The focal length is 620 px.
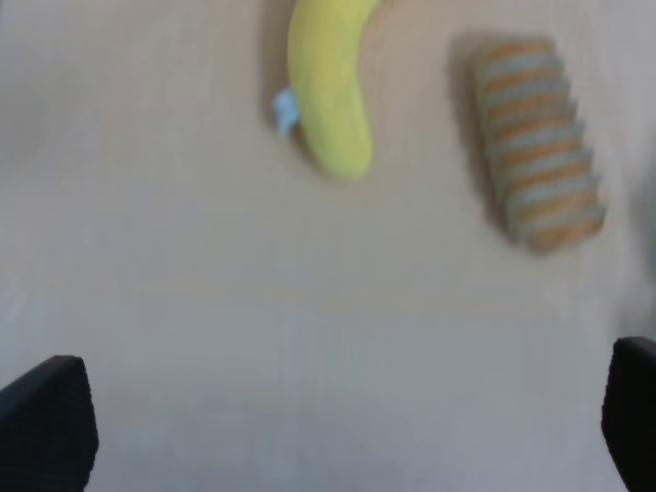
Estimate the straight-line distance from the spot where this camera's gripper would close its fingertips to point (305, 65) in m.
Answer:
0.293

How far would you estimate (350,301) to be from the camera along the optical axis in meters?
0.418

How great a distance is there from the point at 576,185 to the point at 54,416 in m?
0.352

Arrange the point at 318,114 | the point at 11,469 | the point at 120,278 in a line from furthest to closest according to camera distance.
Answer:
1. the point at 120,278
2. the point at 318,114
3. the point at 11,469

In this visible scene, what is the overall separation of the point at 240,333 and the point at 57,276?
0.407 ft

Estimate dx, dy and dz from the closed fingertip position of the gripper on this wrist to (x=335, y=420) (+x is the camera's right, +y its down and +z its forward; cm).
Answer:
(-0.1, 8.6, 29.2)

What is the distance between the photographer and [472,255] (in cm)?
42.3

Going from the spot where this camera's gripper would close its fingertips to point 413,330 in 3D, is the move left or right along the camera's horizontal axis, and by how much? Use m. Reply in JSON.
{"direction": "right", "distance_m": 0.051}

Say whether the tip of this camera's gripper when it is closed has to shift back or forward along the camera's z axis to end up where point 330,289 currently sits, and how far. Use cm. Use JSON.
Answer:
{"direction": "forward", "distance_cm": 29.7}

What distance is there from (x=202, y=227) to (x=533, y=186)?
0.703 ft

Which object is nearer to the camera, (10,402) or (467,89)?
(10,402)

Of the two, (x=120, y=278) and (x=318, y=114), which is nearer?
(x=318, y=114)

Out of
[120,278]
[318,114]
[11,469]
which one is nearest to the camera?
[11,469]

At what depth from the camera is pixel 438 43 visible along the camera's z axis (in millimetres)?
430

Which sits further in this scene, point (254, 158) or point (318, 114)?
point (254, 158)

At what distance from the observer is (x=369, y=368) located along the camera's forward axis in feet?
1.362

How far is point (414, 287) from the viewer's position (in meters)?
0.420

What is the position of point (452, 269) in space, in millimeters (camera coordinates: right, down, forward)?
(82, 15, 422)

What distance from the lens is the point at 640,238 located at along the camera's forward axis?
42.8cm

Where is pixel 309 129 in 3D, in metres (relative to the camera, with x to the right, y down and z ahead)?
(-0.014, -0.073, 0.389)

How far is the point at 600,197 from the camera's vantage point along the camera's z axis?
1.306 ft

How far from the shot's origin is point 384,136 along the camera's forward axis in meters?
0.425

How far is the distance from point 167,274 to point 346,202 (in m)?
0.128

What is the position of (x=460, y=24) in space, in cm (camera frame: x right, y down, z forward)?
(8.9, -15.3, 43.1)

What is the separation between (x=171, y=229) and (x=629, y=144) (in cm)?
31.6

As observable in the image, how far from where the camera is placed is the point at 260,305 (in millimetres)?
415

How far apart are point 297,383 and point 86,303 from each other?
147mm
